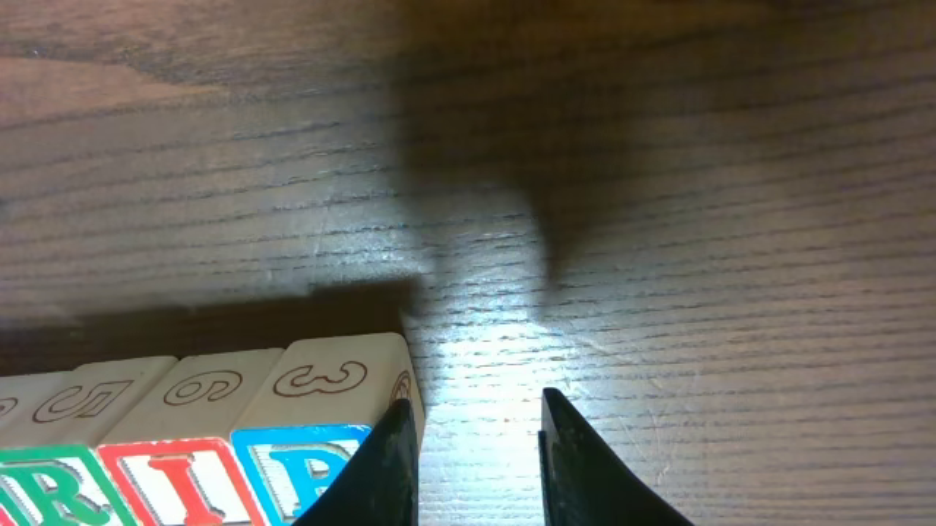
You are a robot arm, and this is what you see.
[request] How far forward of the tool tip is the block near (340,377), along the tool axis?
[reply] 0.8 centimeters.
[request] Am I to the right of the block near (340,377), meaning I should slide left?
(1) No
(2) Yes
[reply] (2)
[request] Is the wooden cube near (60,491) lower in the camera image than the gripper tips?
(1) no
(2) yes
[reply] (2)
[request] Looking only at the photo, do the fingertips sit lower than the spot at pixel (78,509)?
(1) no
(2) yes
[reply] (1)
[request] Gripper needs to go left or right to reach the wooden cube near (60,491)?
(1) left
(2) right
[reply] (1)
